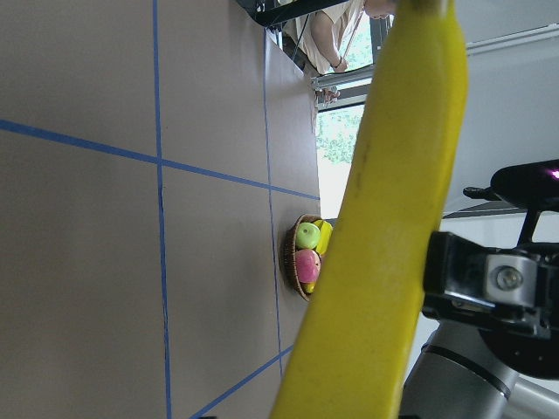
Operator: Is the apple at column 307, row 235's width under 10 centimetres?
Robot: yes
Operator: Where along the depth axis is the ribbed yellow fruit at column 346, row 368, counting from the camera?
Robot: 13.5 centimetres
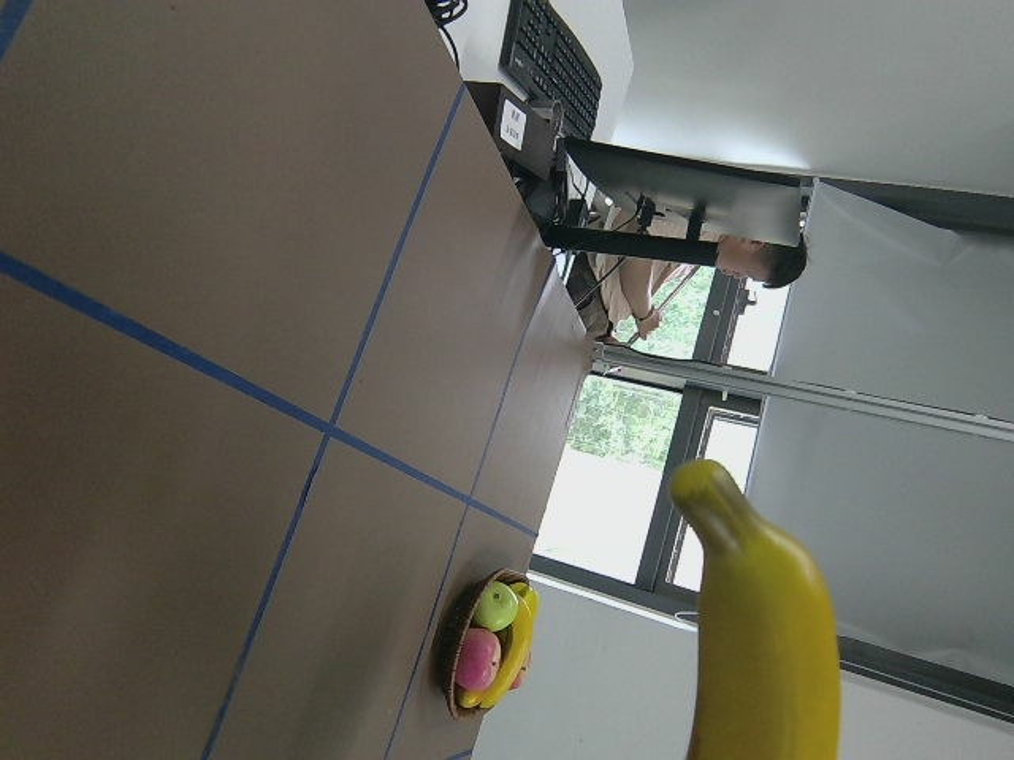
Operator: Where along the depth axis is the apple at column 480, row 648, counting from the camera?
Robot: 105.9 centimetres
